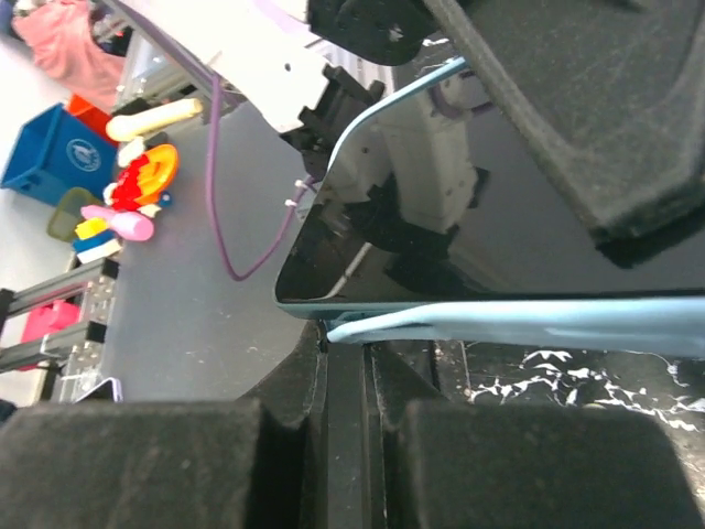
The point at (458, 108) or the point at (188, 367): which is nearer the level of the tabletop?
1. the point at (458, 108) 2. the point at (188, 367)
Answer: 2
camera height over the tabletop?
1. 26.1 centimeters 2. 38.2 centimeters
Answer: 2
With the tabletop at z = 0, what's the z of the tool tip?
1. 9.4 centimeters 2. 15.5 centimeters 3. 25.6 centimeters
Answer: 3
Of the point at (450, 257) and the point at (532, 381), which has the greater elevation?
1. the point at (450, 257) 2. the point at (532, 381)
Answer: 1
